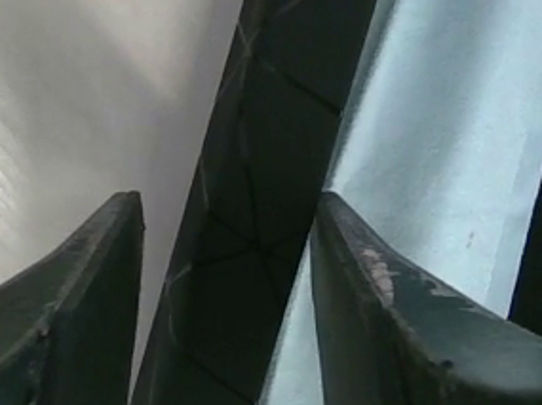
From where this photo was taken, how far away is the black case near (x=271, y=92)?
136 millimeters.

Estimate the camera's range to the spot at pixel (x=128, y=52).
151 millimeters.

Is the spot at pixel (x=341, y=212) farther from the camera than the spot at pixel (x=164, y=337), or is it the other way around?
The spot at pixel (x=164, y=337).

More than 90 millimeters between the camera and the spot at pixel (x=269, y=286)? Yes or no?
Yes.

